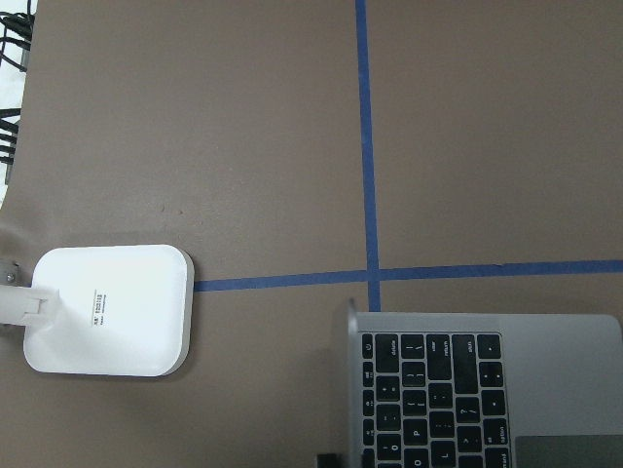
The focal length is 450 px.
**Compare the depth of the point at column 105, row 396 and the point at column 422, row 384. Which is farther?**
point at column 105, row 396

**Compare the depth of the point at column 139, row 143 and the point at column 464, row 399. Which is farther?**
point at column 139, row 143

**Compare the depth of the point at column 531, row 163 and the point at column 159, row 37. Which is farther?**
point at column 159, row 37

